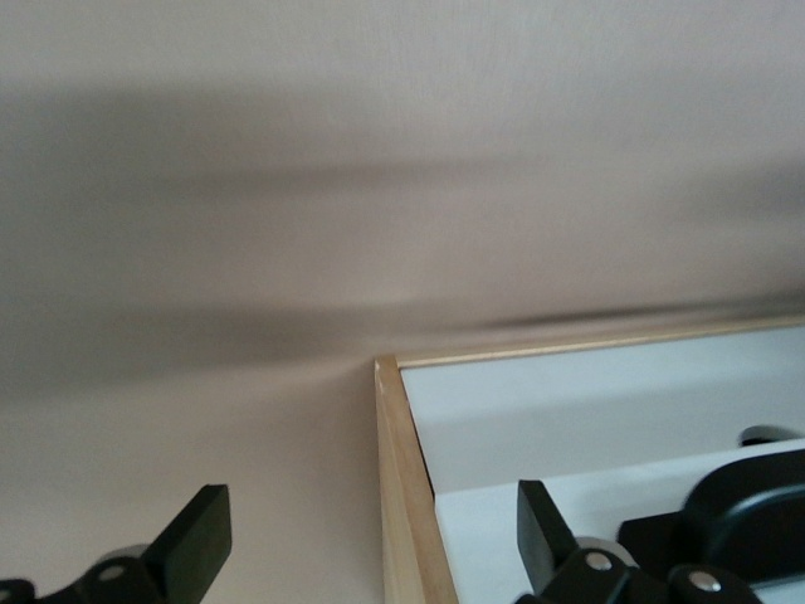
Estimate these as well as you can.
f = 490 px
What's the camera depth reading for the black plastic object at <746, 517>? 6.7 inches
